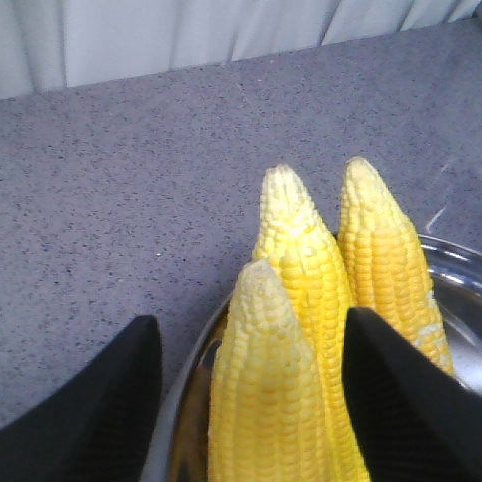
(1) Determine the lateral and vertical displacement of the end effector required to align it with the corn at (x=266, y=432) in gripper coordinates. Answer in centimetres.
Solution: 0.6cm to the right, 6.3cm down.
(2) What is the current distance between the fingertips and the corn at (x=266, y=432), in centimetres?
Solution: 7.3cm.
